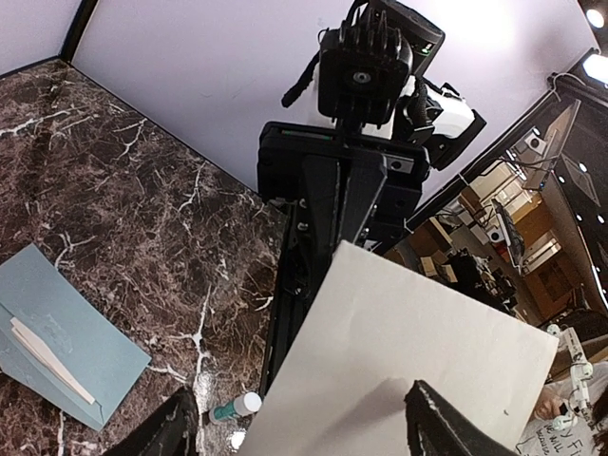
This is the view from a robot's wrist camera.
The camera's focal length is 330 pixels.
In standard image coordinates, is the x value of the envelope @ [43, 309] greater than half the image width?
no
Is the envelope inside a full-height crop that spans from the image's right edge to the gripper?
no
